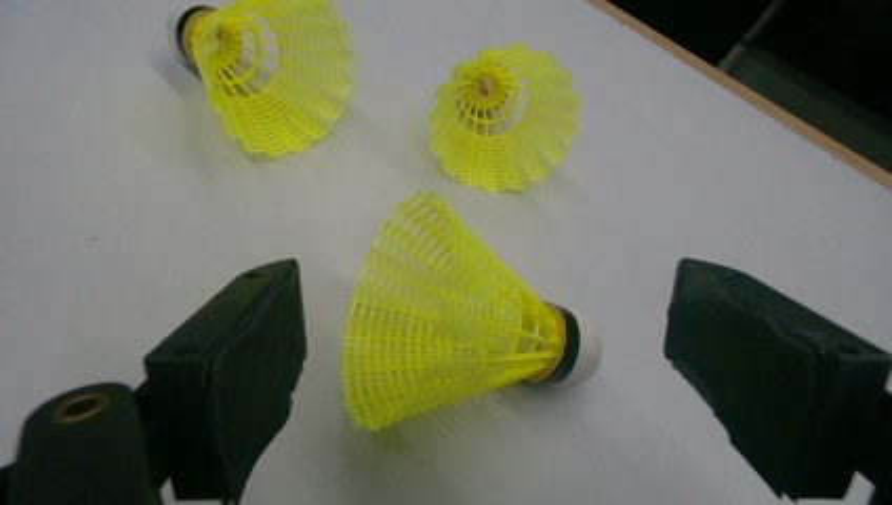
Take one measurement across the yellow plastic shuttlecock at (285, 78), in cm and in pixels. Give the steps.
Real span ≈ 5.8 cm
Edge pixels: (203, 78), (350, 78)
Span in pixels = 350 − 203 = 147 px
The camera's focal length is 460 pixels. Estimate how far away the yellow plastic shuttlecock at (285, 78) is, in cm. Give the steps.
Distance = focal length × real span ÷ span in pixels = 460 × 5.8 ÷ 147 = 18.1 cm
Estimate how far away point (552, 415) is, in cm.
15.3
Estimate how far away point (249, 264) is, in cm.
15.6
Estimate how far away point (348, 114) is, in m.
0.218
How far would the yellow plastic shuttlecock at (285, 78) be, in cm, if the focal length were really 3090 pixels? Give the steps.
Distance = focal length × real span ÷ span in pixels = 3090 × 5.8 ÷ 147 = 121.9 cm
